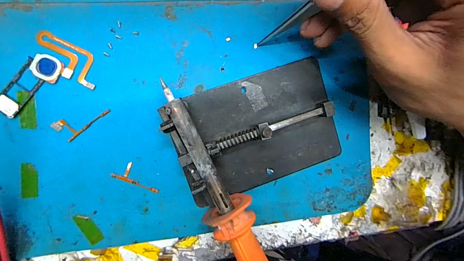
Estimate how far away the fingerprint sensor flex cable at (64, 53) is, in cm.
14.8
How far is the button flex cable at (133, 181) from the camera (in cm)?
16.0
